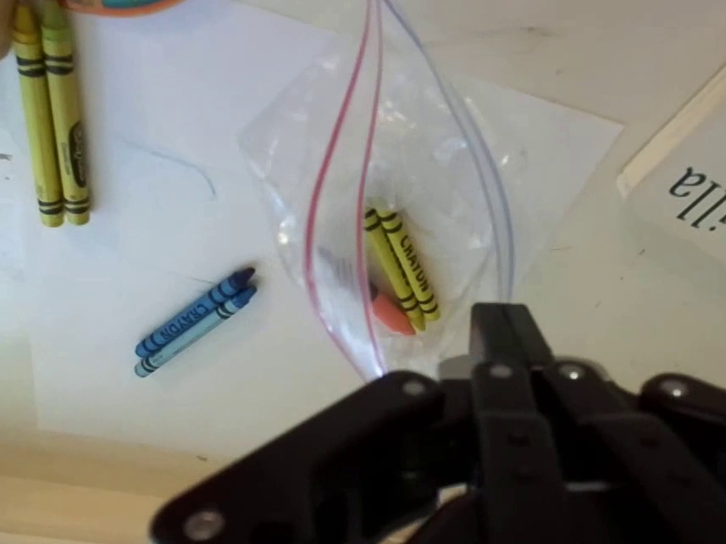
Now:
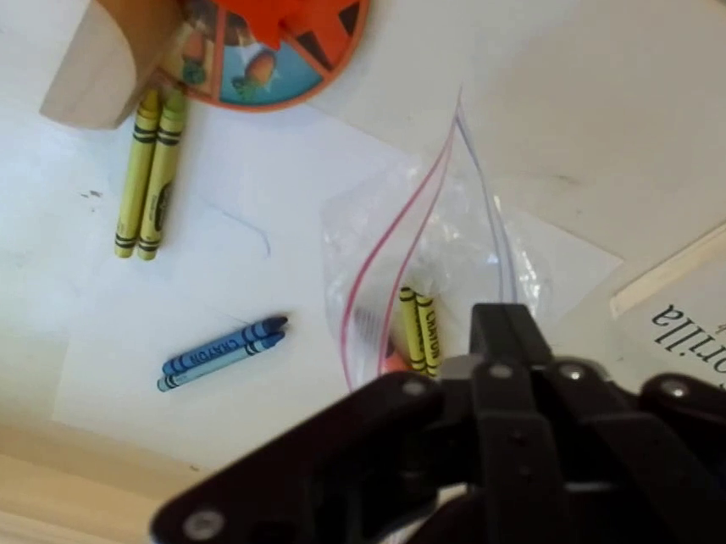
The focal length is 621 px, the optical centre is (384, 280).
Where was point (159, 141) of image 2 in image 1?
[49, 71]
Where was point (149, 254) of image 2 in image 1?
[81, 217]
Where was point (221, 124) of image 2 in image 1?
[114, 36]
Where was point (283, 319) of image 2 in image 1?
[250, 270]
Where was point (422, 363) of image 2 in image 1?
[411, 299]
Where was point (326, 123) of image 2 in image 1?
[235, 12]
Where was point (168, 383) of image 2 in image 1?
[145, 367]
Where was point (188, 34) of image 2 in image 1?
out of view
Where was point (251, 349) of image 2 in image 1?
[223, 312]
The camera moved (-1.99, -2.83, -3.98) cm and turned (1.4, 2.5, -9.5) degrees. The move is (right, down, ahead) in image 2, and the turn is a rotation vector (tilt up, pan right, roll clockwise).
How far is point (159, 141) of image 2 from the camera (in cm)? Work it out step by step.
Same point in image 1: (49, 71)
Lens distortion: small
Corrected for the turn = (49, 71) rotated by (-1.4, -2.5, 9.5) degrees = (55, 28)
Parallax in y = 28 - 141 = -113 px
Pixels from centre = 28 - 280 = -252 px
Depth = (focal length · move down - pixels from centre · move ahead) / parallax = (621 · (-2.83) - (-252) · (-3.98)) / (-113) = (-1757.43 - 1002.96) / (-113) = -2760.39 / (-113) = 24.4 cm
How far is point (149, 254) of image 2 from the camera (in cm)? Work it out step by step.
Same point in image 1: (81, 217)
Lens distortion: small
Corrected for the turn = (81, 217) rotated by (-1.4, -2.5, 9.5) degrees = (62, 179)
Parallax in x = 62 - 149 = -87 px
Pixels from centre = 62 - 384 = -322 px
Depth = (focal length · move right - pixels from centre · move ahead) / parallax = (621 · (-1.99) - (-322) · (-3.98)) / (-87) = (-1235.79 - 1281.56) / (-87) = -2517.35 / (-87) = 28.9 cm
